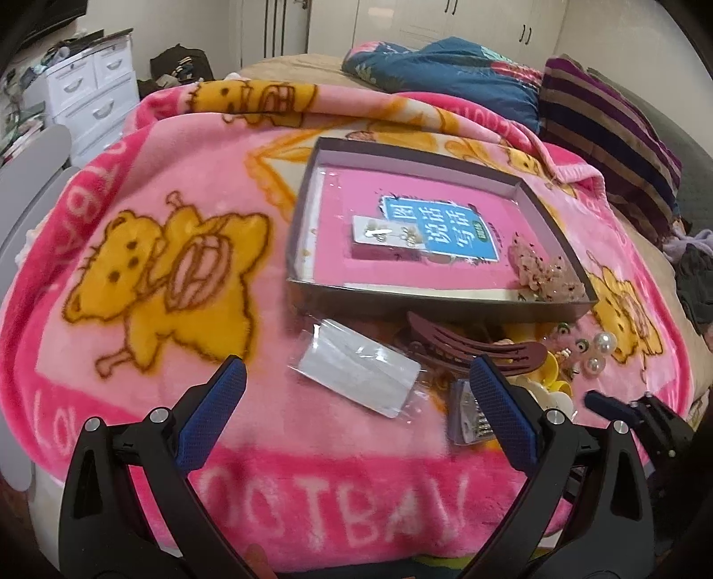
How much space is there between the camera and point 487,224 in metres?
0.299

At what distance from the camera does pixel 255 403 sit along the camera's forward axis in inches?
6.02

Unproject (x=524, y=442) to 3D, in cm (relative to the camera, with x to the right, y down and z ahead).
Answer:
(5.1, 4.8, 6.1)

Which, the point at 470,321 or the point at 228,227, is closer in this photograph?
the point at 470,321

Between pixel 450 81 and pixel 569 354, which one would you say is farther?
pixel 450 81

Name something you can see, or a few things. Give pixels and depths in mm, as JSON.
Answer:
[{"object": "white card", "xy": [356, 377], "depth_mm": 164}]

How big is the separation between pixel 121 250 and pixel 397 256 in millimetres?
276

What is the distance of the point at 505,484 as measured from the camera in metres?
0.139

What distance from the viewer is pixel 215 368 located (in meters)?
0.159

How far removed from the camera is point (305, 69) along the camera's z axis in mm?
823

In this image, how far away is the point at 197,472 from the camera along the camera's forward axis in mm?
120

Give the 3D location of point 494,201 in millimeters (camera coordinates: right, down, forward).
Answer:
(199, -119, 347)

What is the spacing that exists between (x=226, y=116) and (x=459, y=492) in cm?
51.6

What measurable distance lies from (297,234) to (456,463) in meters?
0.207

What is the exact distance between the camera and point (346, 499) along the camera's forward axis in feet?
0.410

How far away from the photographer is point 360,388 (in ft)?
0.531

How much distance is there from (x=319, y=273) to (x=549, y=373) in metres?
0.214

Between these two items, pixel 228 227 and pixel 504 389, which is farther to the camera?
pixel 228 227
